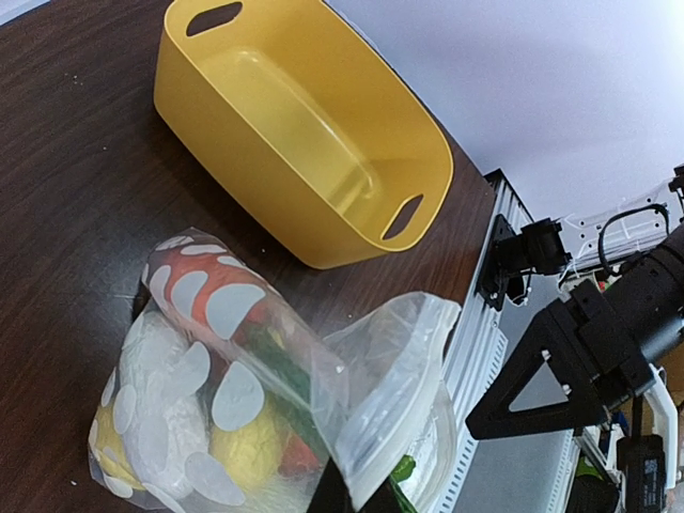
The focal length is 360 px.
Looking through the camera, the spot at pixel (x=618, y=177) is about 59 cm away.
Along the camera's viewing axis, the spot at pixel (x=175, y=143) is 32 cm out.
Comparing the spot at pixel (x=55, y=247) with the spot at pixel (x=280, y=249), the nearer to the camera is the spot at pixel (x=55, y=247).
The camera's distance to the spot at pixel (x=262, y=247) comes out to 35 cm.
